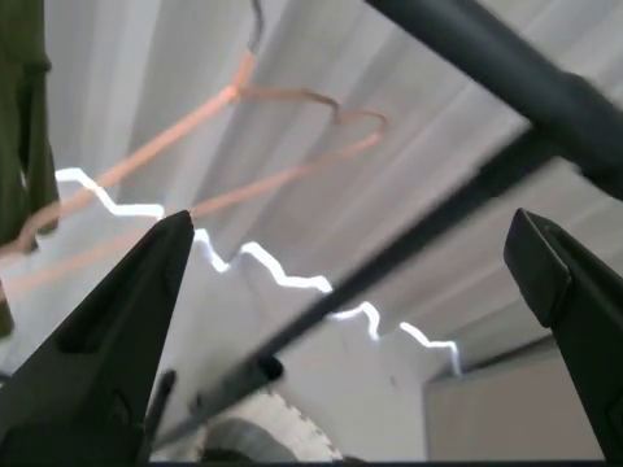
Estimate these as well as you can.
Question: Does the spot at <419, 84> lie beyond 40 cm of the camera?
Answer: yes

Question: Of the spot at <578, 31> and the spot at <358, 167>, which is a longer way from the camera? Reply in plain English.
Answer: Between the spot at <578, 31> and the spot at <358, 167>, the more distant from the lens is the spot at <358, 167>.

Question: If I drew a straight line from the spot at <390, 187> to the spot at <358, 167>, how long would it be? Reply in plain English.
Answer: A string stretched from the spot at <390, 187> to the spot at <358, 167> would measure 10.0 cm.

